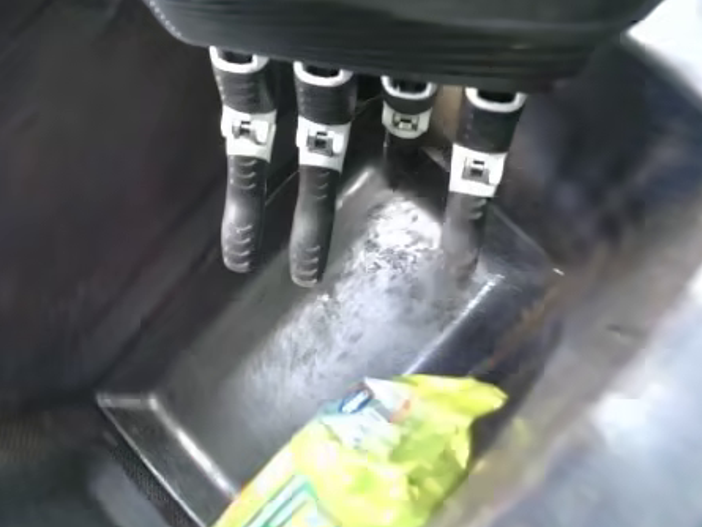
Q: Does the camera see the spot at pixel [362, 431] from a shorter distance than the spot at pixel [699, 57]?
A: no
Q: Does the camera see the spot at pixel [314, 447] from a shorter distance than the spot at pixel [688, 414]?
A: no
Q: How much distance lies between the spot at pixel [688, 414] and the spot at pixel [362, 431], point to point, in centimeters?
A: 7.5 centimeters
Q: what's the real distance the spot at pixel [314, 447] to the spot at pixel [699, 57]
(Unit: centimeters)
A: 12.1 centimeters
